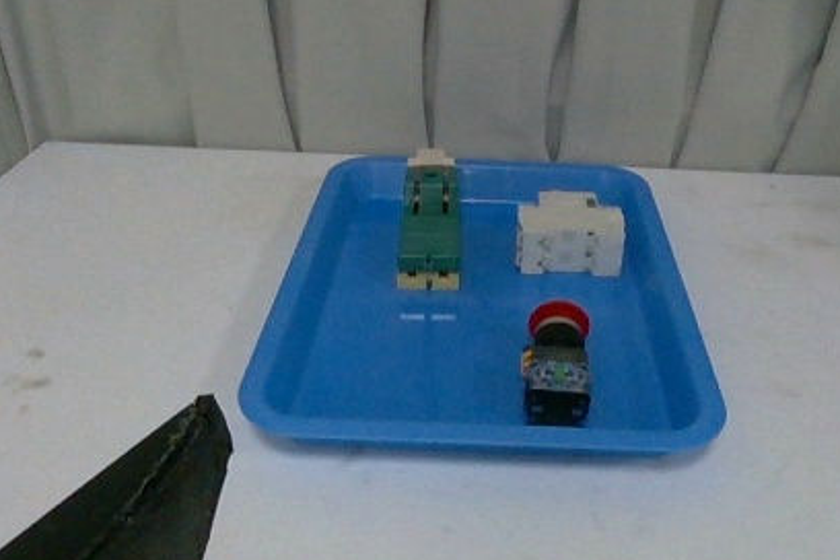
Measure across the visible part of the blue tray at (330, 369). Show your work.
Physical size ≈ 26.2 cm
Edge pixels: (276, 298), (691, 314)
Size in pixels = √((691 − 276)² + (314 − 298)²) = 415 px
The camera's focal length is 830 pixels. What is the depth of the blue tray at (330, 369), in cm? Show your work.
Distance = focal length × physical size / size in pixels = 830 × 26.2 / 415 = 52.4 cm
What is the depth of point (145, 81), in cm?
71.8
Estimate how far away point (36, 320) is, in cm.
54.4
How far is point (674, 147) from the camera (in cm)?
74.5
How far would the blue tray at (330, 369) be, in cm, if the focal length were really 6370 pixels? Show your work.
Distance = focal length × physical size / size in pixels = 6370 × 26.2 / 415 = 402.2 cm
